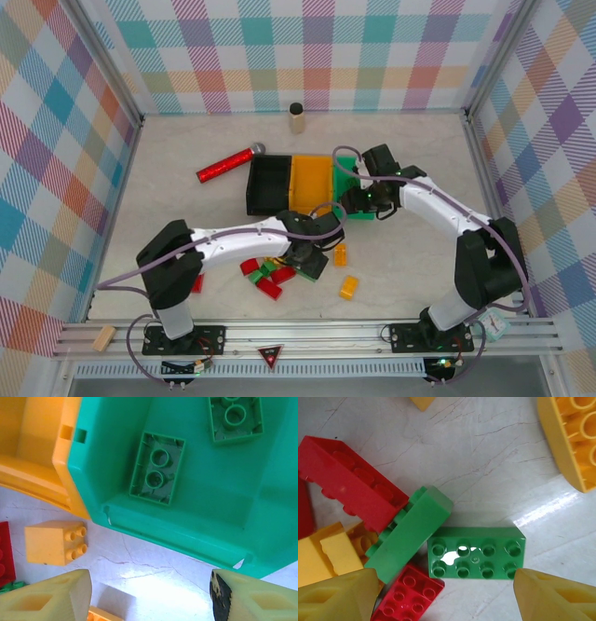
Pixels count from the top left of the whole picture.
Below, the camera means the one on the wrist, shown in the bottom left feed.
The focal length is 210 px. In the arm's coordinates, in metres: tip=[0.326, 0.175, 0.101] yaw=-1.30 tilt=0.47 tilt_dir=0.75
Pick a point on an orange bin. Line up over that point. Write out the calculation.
Orange bin: pixel (24, 423)
Where the gripper would land: (168, 548)
Offset right in the image ~ -0.142 m
Offset up in the image ~ 0.107 m
Image right, in the arm's axes = (cos(yaw), sin(yaw)) = (cos(-1.30), sin(-1.30)) = (0.267, -0.964)
Image up, in the arm's axes = (-sin(yaw), cos(yaw)) = (0.964, 0.267)
Move = offset right * image right + offset up * image up = -0.142 * (0.267, -0.964) + 0.107 * (0.964, 0.267) = (0.065, 0.165) m
New position = tip + move = (0.326, 0.175) + (0.065, 0.165) = (0.391, 0.340) m
Distance to move = sqrt(0.065**2 + 0.165**2) = 0.177 m
Lined up already (within 0.02 m)? 0.177 >= 0.02, so no
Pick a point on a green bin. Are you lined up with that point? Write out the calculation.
Green bin: pixel (203, 478)
Where the gripper would land: (168, 548)
Offset right in the image ~ 0.024 m
Offset up in the image ~ 0.049 m
Image right, in the arm's axes = (cos(yaw), sin(yaw)) = (cos(-1.30), sin(-1.30)) = (0.267, -0.964)
Image up, in the arm's axes = (-sin(yaw), cos(yaw)) = (0.964, 0.267)
Move = offset right * image right + offset up * image up = 0.024 * (0.267, -0.964) + 0.049 * (0.964, 0.267) = (0.054, -0.010) m
New position = tip + move = (0.326, 0.175) + (0.054, -0.010) = (0.380, 0.165) m
Distance to move = sqrt(0.054**2 + (-0.010)**2) = 0.055 m
Lined up (within 0.02 m)? 0.055 >= 0.02, so no
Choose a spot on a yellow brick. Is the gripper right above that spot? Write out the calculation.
Yellow brick: pixel (54, 542)
Where the gripper would land: (168, 548)
Offset right in the image ~ -0.095 m
Offset up in the image ~ -0.001 m
Image right, in the arm's axes = (cos(yaw), sin(yaw)) = (cos(-1.30), sin(-1.30)) = (0.267, -0.964)
Image up, in the arm's axes = (-sin(yaw), cos(yaw)) = (0.964, 0.267)
Move = offset right * image right + offset up * image up = -0.095 * (0.267, -0.964) + (-0.001) * (0.964, 0.267) = (-0.026, 0.091) m
New position = tip + move = (0.326, 0.175) + (-0.026, 0.091) = (0.300, 0.266) m
Distance to move = sqrt((-0.026)**2 + 0.091**2) = 0.095 m
Lined up (within 0.02 m)? 0.095 >= 0.02, so no
